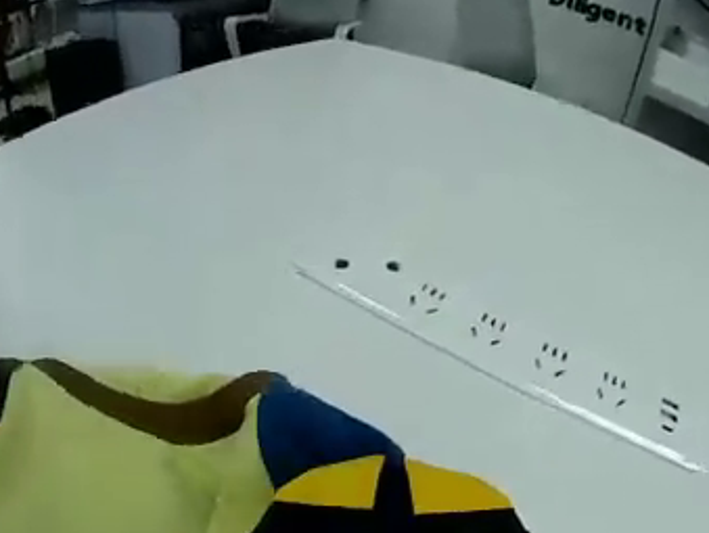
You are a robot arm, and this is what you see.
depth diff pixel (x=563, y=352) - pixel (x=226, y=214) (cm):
-8.3
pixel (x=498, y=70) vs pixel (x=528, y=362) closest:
pixel (x=528, y=362)
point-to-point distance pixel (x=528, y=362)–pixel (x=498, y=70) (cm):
161.3
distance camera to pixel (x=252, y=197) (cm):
34.4
